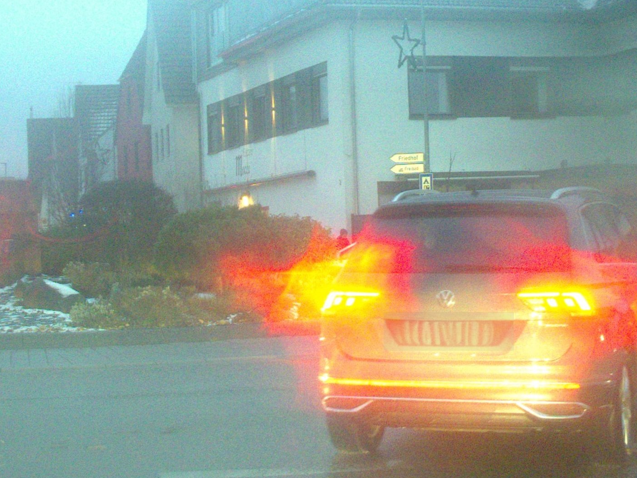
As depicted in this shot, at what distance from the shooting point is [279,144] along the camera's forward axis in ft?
160

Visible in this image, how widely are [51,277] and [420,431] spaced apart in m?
14.8

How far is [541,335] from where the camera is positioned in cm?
844

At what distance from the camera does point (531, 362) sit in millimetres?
8437

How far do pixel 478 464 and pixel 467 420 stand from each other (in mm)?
242

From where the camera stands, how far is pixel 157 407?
39.7 feet

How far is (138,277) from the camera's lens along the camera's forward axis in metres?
20.9

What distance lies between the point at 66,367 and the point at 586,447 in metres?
7.44

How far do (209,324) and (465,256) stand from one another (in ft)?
32.3

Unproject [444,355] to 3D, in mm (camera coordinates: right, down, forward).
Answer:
(692, 631, 8578)

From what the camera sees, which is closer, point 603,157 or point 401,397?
point 401,397

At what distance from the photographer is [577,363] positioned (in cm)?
843

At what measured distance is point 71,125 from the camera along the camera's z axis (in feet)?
221

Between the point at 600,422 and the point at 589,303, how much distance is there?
65 cm

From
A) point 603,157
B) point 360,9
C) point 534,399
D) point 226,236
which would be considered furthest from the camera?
point 603,157

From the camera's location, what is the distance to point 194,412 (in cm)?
1156

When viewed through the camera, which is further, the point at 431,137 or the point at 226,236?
the point at 431,137

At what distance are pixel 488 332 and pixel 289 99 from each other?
39181mm

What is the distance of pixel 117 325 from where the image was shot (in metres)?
17.8

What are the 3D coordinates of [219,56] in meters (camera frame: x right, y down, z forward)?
(-3.54, -6.45, 55.66)

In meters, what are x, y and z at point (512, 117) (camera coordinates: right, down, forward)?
(5.39, -3.35, 43.55)

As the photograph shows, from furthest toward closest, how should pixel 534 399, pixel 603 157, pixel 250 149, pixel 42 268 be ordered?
1. pixel 250 149
2. pixel 603 157
3. pixel 42 268
4. pixel 534 399
